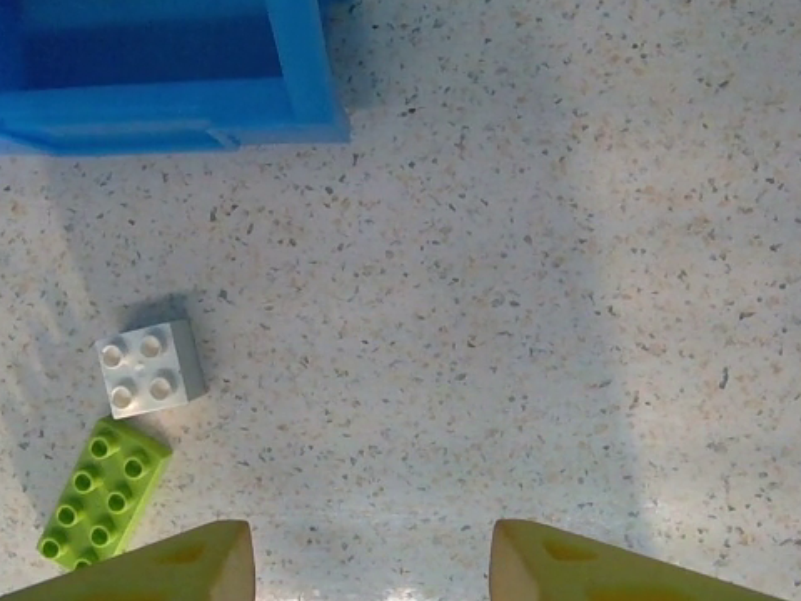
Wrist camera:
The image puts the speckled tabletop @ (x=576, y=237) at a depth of 0.242 m.
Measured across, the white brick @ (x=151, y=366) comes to 0.036 m.
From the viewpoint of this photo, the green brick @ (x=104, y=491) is 0.261 m away.
